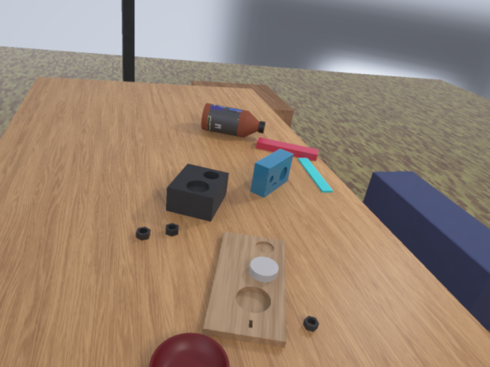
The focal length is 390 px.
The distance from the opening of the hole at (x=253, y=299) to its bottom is 0.4 inches.
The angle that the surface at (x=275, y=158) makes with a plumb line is 90°.
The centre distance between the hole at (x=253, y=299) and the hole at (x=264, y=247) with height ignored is 4.3 inches.
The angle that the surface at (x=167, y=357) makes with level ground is 39°.
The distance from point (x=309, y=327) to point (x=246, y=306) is 3.2 inches.
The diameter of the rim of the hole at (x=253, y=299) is 1.8 inches.
